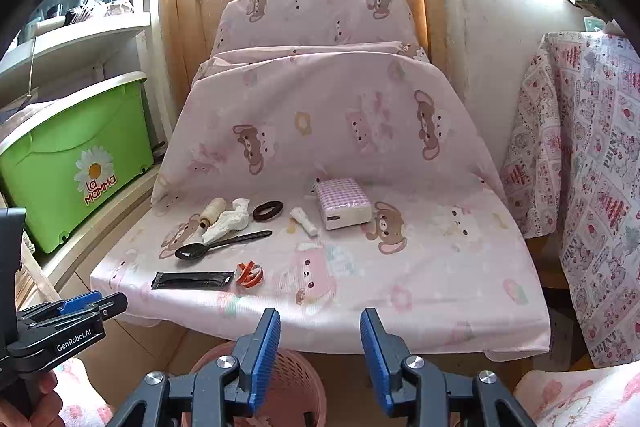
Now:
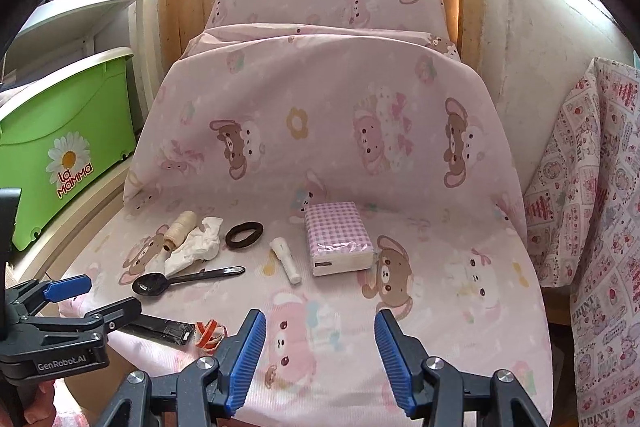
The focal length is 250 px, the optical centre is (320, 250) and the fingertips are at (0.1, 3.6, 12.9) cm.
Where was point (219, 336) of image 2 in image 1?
[256, 272]
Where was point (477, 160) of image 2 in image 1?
[449, 136]
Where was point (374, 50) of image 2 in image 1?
[356, 61]
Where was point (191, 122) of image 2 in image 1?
[216, 127]
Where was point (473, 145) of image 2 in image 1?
[442, 125]
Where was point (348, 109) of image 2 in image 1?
[341, 108]
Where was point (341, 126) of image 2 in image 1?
[336, 122]
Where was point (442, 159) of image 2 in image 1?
[418, 138]
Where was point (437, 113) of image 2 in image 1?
[409, 103]
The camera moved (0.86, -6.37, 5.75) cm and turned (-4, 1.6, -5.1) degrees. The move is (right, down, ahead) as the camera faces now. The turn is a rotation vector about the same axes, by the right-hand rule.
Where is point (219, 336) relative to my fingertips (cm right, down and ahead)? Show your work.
In image 1: (256, 272)
Lens distortion: too large to triangulate
Depth ≈ 16.3 cm
Right of the camera ≈ -7.3 cm
Down from the camera ≈ 6.2 cm
Offset = (right, down, depth) - fingertips = (-7.3, 6.2, 16.3) - (0.1, 3.6, 12.9) = (-7.4, 2.6, 3.4) cm
Between the fingers? no
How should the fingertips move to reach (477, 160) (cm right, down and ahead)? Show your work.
In image 1: (449, 136)
Lens distortion: too large to triangulate
Depth ≈ 23.5 cm
Right of the camera ≈ 18.3 cm
Down from the camera ≈ -10.5 cm
Offset = (right, down, depth) - fingertips = (18.3, -10.5, 23.5) - (0.1, 3.6, 12.9) = (18.2, -14.1, 10.6) cm
Between the fingers? no
